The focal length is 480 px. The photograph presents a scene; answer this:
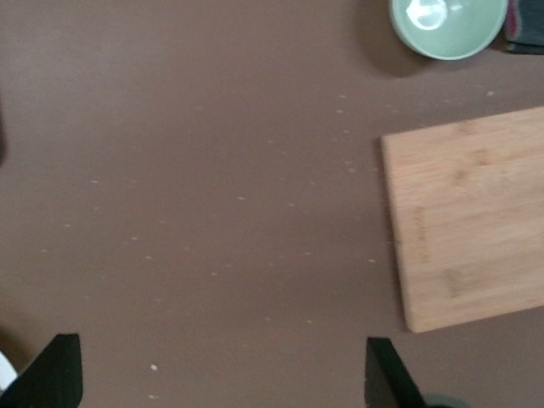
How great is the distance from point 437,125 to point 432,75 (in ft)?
0.19

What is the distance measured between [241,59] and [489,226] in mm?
346

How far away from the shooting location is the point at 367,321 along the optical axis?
592mm

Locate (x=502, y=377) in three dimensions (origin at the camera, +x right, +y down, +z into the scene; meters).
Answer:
(0.290, 0.218, 0.627)

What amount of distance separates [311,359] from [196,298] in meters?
0.16

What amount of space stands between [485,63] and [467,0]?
80mm

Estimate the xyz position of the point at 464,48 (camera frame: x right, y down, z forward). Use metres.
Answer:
(0.204, -0.165, 0.504)

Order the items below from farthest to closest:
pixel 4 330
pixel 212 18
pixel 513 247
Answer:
pixel 513 247, pixel 4 330, pixel 212 18

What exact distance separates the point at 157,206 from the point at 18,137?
0.17m

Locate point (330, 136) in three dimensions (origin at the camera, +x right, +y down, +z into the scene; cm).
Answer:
(6.6, -7.7, 54.7)

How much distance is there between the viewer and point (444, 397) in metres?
0.62

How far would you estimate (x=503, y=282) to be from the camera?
0.59 m

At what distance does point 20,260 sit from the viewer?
1.745ft

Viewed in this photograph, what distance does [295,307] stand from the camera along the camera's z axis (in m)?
0.58

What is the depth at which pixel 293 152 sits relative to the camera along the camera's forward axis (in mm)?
546

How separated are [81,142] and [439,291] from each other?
442 millimetres

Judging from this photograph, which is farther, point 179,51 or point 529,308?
point 529,308

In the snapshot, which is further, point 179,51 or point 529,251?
point 529,251

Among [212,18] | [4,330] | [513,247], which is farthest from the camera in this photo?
[513,247]

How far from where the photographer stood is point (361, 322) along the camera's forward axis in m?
0.59

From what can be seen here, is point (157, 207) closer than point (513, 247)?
Yes

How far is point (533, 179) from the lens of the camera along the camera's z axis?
0.57m

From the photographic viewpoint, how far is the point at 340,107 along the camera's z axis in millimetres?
543
